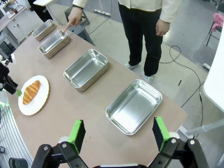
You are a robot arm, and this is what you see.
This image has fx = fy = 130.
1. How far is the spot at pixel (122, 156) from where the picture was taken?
Somewhere near 39.2 centimetres.
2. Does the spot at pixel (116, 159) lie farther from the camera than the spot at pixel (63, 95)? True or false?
False
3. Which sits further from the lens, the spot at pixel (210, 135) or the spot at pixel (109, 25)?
The spot at pixel (109, 25) is further away.
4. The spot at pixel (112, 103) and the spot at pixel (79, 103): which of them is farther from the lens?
The spot at pixel (79, 103) is further away.
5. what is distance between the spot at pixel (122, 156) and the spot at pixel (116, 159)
Around 2.3 centimetres.
